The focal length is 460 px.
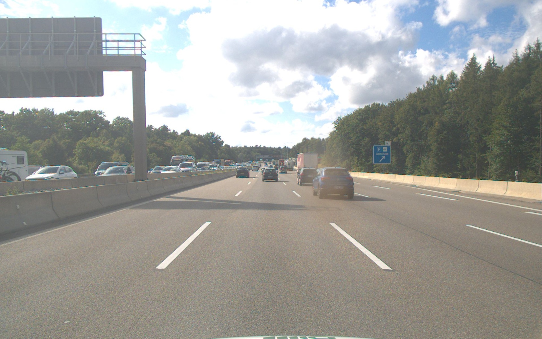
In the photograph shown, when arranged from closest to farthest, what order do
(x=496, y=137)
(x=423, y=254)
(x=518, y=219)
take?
(x=423, y=254) < (x=518, y=219) < (x=496, y=137)

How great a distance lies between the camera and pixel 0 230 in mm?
10099

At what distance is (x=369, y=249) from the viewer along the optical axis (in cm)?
873

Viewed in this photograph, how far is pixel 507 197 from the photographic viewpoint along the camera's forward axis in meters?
23.5

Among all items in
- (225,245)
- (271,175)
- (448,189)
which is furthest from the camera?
(271,175)

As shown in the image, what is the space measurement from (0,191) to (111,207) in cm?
668

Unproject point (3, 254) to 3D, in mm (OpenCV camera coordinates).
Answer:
(-4801, 1469, 8049)

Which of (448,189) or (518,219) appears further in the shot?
(448,189)

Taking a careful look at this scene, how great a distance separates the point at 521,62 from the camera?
255 feet

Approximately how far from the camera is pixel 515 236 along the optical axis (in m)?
10.5

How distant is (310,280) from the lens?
20.6 ft

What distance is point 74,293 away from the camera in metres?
5.60

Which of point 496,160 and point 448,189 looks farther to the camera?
point 496,160

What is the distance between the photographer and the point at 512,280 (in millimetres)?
6357

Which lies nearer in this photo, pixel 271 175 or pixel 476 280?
pixel 476 280

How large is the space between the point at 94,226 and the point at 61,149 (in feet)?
245

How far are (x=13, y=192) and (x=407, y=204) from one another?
47.9ft

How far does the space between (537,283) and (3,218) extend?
10693 millimetres

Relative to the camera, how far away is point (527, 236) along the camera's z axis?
10390 mm

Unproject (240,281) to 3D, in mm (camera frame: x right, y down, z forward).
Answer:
(-477, 1496, 6246)

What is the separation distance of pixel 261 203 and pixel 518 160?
6593 cm

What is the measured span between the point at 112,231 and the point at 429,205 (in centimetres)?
1308

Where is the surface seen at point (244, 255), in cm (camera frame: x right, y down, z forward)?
(-55, 150, 807)
